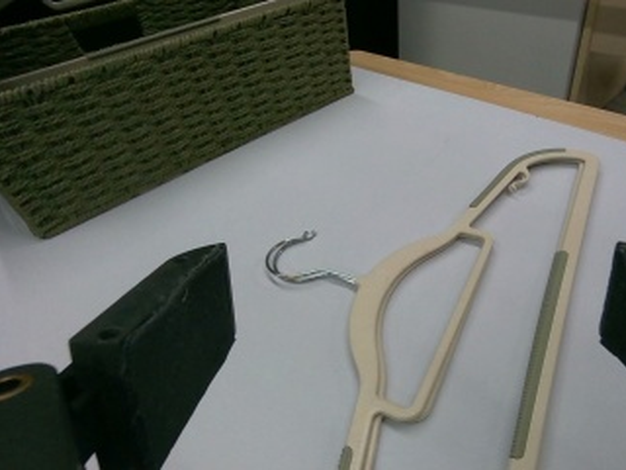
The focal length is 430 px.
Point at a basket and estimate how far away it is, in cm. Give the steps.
Location: (87, 136)
Edges: (143, 47), (185, 171)
Apparent size = sqrt((185 - 143)^2 + (171 - 47)^2) = 131 px
Actual size ≈ 11.7 cm
Distance from the camera = focal length * actual size / apparent size = 430 * 11.7 / 131 = 38.4 cm
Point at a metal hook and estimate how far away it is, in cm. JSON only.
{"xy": [308, 277], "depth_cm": 30.5}
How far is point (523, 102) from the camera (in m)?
0.525
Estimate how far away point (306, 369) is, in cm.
25.1
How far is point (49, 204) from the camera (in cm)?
36.1
